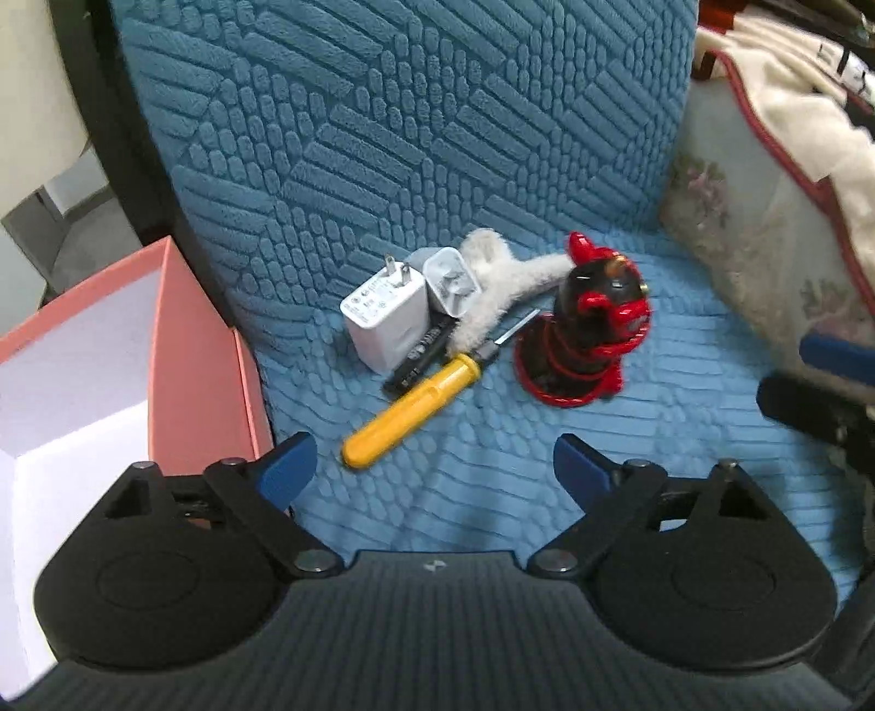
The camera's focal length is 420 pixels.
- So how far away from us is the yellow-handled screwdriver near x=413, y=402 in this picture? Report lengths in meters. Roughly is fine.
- 0.23 m
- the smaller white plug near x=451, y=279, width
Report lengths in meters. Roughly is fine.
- 0.03 m
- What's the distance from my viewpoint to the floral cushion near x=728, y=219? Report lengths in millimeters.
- 264 mm
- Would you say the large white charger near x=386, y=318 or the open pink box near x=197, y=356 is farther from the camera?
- the large white charger
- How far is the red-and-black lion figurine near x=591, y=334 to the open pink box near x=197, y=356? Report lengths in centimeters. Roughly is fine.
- 20 cm
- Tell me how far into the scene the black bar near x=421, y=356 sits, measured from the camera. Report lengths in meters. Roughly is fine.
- 0.26 m
